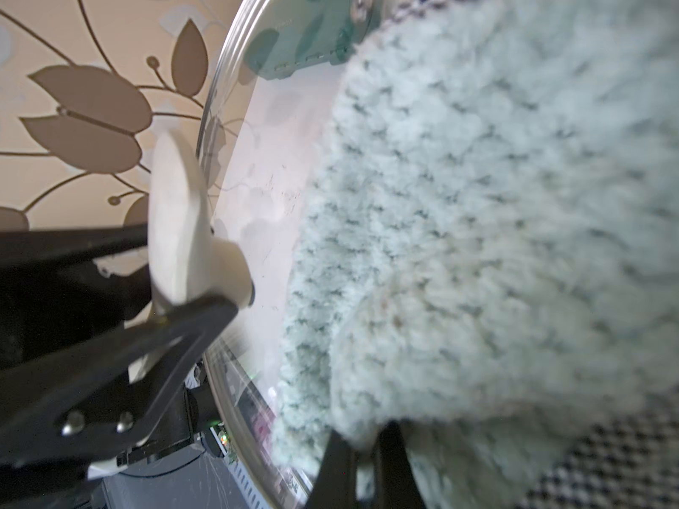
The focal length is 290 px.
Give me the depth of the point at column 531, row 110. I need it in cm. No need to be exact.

6 cm

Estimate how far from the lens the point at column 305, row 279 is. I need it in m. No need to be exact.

0.11 m

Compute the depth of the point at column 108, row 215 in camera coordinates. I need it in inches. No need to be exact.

21 in

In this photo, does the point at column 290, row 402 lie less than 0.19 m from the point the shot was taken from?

yes

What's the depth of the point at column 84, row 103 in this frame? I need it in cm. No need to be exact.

45 cm

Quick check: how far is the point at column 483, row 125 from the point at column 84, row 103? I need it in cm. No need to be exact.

59 cm

